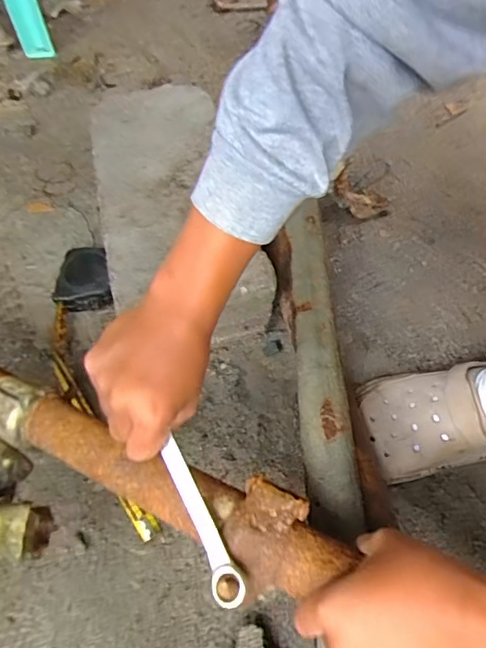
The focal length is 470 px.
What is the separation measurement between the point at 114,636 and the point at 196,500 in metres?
0.233

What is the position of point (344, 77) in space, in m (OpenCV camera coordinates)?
(0.053, -0.129, 0.248)

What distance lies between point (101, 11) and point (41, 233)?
2.088 feet

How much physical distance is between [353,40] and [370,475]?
14.09 inches

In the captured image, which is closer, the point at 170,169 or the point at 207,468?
the point at 207,468

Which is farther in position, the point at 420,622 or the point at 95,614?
the point at 95,614

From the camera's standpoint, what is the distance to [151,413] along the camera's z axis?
1.038ft

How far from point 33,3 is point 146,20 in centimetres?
22.6

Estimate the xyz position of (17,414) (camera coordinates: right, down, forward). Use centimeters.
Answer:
(-20.2, 8.2, 42.7)

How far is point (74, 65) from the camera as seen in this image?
0.971m

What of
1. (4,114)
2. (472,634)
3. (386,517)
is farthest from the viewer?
(4,114)

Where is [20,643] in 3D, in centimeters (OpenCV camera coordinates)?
(-22.0, 31.8, 46.9)

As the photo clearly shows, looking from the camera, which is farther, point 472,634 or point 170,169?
point 170,169

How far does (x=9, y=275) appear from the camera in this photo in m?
0.708

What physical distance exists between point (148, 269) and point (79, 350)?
0.175 m

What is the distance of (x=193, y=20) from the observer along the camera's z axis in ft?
3.430

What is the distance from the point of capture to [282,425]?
1.857 ft

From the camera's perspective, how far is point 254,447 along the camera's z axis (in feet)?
1.817

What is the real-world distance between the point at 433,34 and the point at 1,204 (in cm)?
73.4

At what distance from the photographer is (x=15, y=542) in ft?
1.323

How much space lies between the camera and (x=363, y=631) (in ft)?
0.892

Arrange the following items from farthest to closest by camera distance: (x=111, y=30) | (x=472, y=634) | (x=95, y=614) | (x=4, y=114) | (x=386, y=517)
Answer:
(x=111, y=30), (x=4, y=114), (x=95, y=614), (x=386, y=517), (x=472, y=634)

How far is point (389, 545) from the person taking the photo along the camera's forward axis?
0.967ft
